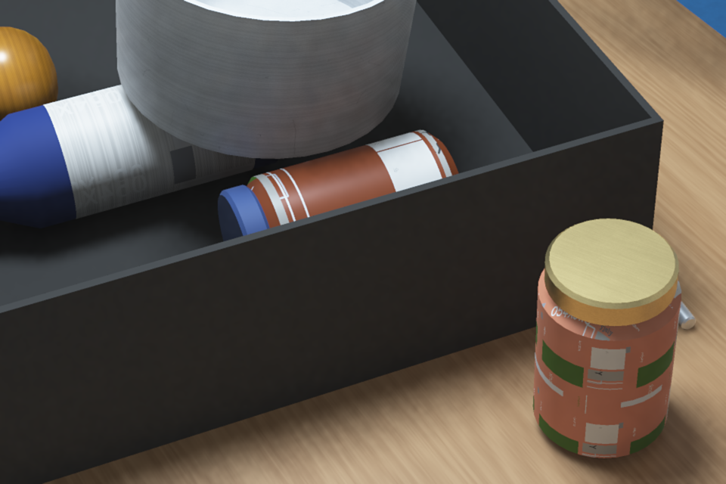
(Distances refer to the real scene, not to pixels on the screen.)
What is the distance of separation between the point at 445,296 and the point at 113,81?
32.8cm

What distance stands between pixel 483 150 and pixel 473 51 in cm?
8.0

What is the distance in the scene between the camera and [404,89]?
1.095 metres

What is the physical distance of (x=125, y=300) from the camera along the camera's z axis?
81.0 cm

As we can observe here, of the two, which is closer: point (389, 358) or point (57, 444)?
point (57, 444)

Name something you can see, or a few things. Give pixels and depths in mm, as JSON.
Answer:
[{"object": "jar", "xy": [606, 337], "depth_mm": 802}]

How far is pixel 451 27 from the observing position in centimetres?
111.8

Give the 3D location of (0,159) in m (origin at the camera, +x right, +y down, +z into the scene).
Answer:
(-0.202, -0.046, 0.959)

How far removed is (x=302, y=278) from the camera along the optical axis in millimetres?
845

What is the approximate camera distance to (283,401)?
896 mm

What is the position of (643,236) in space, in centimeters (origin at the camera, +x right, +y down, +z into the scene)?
(13.5, -0.3, 82.5)

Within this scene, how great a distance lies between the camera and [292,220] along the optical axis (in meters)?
0.909

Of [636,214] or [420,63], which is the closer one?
[636,214]

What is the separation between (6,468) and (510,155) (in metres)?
0.367

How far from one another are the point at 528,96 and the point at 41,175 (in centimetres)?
29.0

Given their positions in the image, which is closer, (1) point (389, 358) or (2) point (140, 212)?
(1) point (389, 358)

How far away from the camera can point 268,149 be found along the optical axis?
936 millimetres

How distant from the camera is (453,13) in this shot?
1.108 metres
